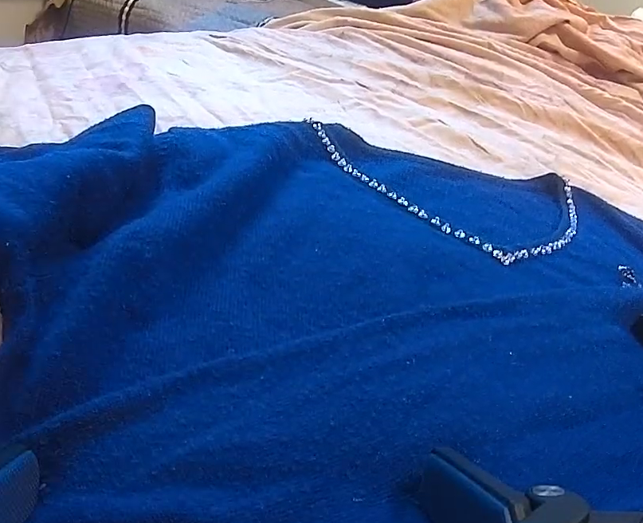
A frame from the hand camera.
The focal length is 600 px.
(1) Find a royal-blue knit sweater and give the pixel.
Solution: (279,323)
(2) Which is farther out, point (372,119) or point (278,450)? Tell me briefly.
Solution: Point (372,119) is the farther one.
